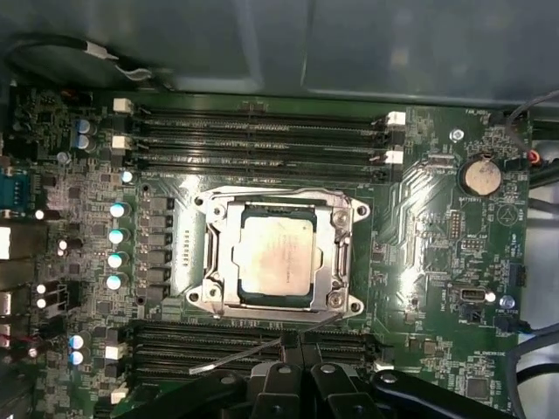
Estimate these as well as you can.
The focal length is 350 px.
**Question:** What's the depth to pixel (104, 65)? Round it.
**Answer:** Approximately 0.17 metres.

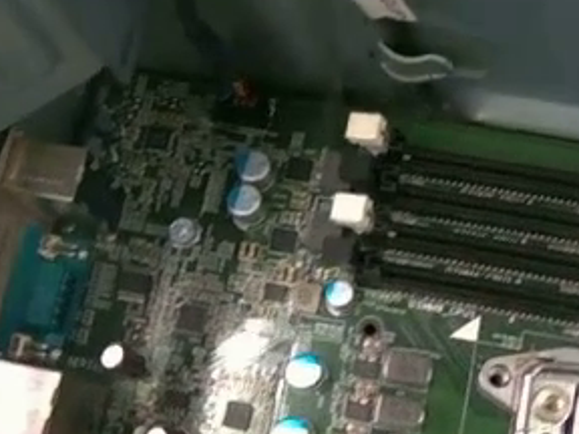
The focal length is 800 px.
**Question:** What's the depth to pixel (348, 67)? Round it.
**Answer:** Approximately 0.20 metres.

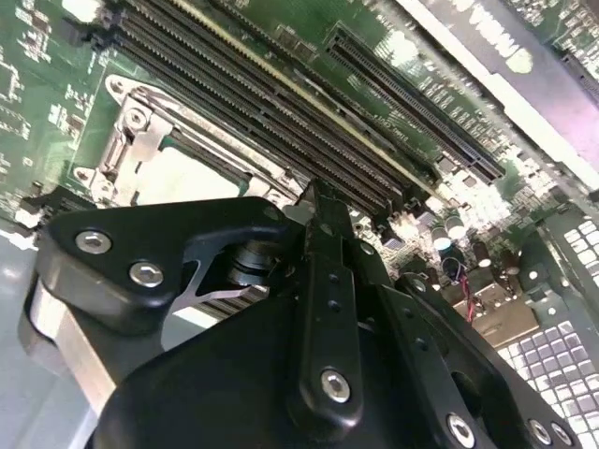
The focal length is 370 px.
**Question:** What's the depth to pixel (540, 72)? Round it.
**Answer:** Approximately 0.07 metres.

